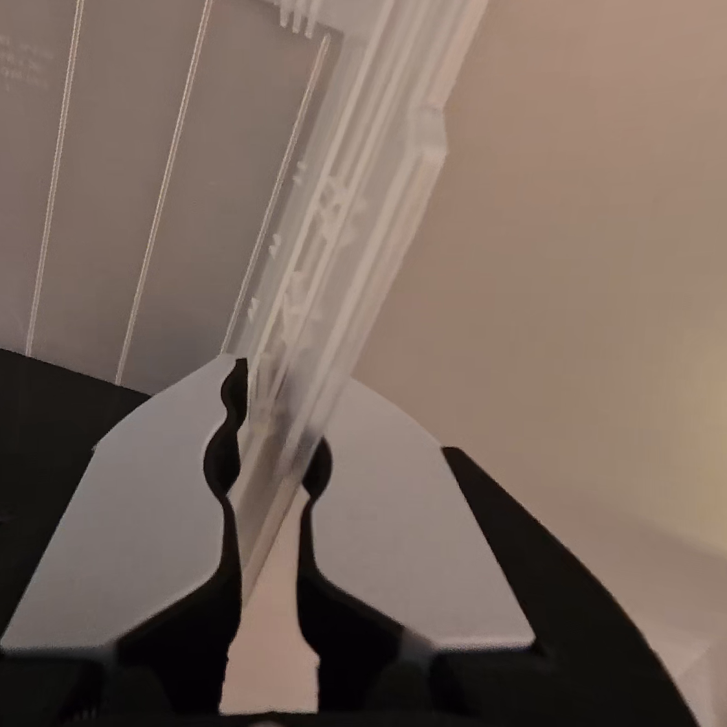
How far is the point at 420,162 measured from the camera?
82 mm

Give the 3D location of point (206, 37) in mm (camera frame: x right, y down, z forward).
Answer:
(-48, -94, 151)

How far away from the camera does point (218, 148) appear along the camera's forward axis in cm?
16.2

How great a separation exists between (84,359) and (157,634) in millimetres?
150

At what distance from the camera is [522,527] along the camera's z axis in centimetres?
8.5

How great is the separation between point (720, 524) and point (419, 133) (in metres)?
0.238

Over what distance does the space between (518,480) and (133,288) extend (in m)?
0.170

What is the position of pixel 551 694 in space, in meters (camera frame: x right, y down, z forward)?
(0.020, 0.038, 0.062)

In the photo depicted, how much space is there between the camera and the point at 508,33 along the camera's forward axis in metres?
0.163

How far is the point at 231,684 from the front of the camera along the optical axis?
265 millimetres

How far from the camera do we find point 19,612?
59mm

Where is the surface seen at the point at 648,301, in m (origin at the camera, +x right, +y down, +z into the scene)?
(0.094, -0.020, 0.202)

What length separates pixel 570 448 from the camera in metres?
0.223

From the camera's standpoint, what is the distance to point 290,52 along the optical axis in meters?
0.156

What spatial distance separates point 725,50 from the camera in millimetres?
174
